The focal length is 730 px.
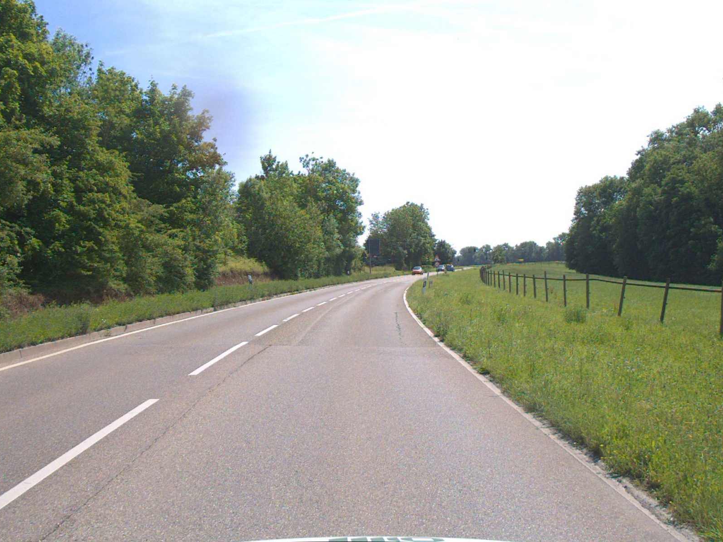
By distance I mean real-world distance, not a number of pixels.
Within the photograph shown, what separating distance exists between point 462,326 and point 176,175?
1091 inches

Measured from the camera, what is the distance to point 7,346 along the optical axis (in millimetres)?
11865

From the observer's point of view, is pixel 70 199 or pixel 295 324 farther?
pixel 70 199

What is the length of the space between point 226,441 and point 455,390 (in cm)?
361

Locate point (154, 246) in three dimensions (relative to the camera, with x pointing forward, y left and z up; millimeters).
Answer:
(33412, 9522, 1075)

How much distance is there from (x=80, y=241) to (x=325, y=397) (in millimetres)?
19211

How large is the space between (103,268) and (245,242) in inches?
1071

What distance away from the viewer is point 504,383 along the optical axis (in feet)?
30.8

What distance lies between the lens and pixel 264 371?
1039cm

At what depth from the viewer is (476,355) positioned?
12.1 metres

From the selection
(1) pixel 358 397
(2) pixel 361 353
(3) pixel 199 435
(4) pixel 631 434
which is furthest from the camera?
(2) pixel 361 353

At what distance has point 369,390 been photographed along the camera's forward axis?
901cm

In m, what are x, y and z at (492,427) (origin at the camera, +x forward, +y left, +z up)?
(6.93, -1.24, -1.42)

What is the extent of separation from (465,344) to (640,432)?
23.9 feet

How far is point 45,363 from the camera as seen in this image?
11.3m

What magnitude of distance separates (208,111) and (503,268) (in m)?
20.6

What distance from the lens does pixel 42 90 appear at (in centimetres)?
2495

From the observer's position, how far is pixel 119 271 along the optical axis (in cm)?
2937

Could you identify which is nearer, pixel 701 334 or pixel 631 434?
pixel 631 434

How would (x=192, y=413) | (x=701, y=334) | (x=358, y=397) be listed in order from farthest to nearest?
1. (x=701, y=334)
2. (x=358, y=397)
3. (x=192, y=413)

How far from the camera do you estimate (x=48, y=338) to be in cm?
1351

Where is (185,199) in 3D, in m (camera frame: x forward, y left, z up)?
(38.68, 9.39, 3.62)

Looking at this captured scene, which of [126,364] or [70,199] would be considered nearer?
[126,364]
